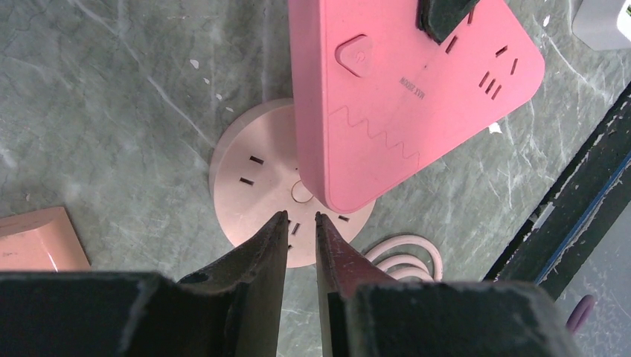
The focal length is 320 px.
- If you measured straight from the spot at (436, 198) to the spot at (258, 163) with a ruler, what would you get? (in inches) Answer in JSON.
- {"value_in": 6.4}
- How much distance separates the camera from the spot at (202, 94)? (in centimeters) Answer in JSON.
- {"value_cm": 17.8}
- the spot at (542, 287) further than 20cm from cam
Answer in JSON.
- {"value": true}
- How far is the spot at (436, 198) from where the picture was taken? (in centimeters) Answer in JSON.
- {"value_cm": 26.5}
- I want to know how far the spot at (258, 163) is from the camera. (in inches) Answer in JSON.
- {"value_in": 6.7}
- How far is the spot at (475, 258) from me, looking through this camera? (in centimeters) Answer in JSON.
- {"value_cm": 30.8}
